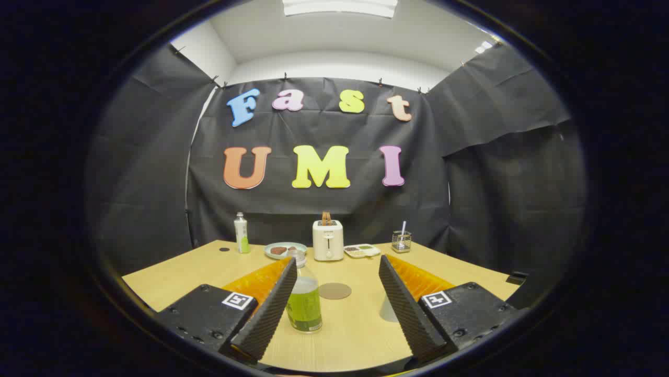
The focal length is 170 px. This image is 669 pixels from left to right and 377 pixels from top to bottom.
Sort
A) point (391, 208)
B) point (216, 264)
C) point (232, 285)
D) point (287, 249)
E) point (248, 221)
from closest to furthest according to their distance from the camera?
point (232, 285) → point (216, 264) → point (287, 249) → point (248, 221) → point (391, 208)

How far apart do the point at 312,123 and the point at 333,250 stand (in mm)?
842

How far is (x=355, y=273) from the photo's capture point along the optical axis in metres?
0.50

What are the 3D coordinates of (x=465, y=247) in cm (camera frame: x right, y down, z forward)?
(81.2, 41.1, 79.3)

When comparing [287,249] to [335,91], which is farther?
[335,91]

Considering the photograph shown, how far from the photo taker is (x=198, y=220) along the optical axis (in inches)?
28.56

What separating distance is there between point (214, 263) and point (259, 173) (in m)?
0.61

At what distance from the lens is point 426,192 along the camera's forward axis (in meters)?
1.03

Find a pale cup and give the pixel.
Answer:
(388,310)

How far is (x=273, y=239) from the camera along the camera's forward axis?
2.748 ft

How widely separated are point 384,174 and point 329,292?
2.714 ft

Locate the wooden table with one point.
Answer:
(355,335)

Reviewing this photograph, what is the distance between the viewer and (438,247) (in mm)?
974

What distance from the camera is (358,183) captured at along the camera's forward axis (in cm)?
97.3

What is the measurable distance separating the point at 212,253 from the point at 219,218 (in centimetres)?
32.8

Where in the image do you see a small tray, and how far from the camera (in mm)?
[361, 251], 695 mm

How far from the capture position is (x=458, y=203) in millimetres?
922

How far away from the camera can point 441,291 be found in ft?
0.21

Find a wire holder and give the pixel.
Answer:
(401, 241)

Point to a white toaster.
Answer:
(327, 240)

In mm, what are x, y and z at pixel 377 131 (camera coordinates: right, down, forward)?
(254, -459, 1034)

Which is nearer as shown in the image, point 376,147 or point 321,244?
point 321,244

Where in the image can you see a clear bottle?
(304, 301)
